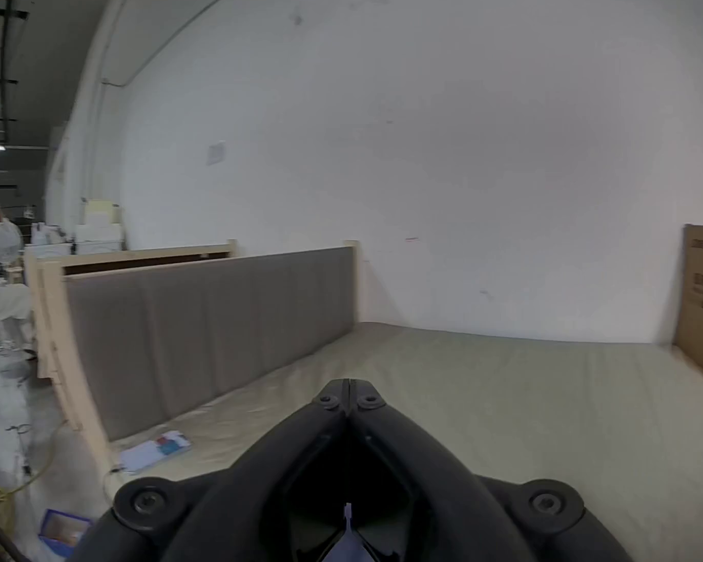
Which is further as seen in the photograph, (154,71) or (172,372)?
(154,71)

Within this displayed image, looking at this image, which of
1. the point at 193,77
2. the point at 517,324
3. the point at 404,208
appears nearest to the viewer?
the point at 517,324

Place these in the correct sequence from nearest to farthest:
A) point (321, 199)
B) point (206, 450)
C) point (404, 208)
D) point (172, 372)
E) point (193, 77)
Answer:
point (206, 450) → point (172, 372) → point (404, 208) → point (321, 199) → point (193, 77)

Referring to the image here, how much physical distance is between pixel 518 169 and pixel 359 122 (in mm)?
760

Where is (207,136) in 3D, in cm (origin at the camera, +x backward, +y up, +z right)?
(-175.9, 103.0, -105.2)

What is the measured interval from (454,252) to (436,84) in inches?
29.85

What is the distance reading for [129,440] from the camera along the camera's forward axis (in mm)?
441

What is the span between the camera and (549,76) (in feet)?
2.679

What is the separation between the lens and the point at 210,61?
167.4cm

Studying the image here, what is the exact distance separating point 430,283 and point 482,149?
2.008 ft

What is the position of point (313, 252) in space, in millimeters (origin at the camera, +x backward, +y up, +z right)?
(-1026, 100, -136)

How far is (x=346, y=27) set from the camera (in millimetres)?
1182

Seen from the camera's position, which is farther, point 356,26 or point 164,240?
point 164,240

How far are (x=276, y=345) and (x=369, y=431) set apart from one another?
844mm

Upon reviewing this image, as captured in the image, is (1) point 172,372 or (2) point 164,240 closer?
(1) point 172,372

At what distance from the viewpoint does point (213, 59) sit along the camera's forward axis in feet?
5.434

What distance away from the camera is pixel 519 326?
3.519 feet

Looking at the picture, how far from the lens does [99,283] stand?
417 mm

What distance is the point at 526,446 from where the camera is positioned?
46.3 centimetres

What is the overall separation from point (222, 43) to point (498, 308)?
2.590m

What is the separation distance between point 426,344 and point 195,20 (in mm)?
3287

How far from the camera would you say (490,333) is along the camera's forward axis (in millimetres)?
1139

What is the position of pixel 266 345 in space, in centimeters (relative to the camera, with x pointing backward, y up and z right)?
(-83.5, -19.4, -25.2)
